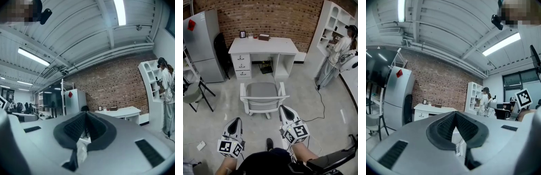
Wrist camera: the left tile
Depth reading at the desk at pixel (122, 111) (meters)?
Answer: About 1.03 meters from the camera.
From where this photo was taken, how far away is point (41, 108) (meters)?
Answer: Somewhere near 2.59 meters.
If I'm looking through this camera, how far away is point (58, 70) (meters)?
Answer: Its depth is about 2.17 meters.
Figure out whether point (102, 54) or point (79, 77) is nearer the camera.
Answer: Point (102, 54) is in front.
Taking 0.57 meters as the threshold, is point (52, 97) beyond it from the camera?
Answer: Yes.
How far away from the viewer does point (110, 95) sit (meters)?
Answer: Close to 1.59 meters.
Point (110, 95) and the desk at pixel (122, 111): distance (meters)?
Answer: About 0.66 meters.
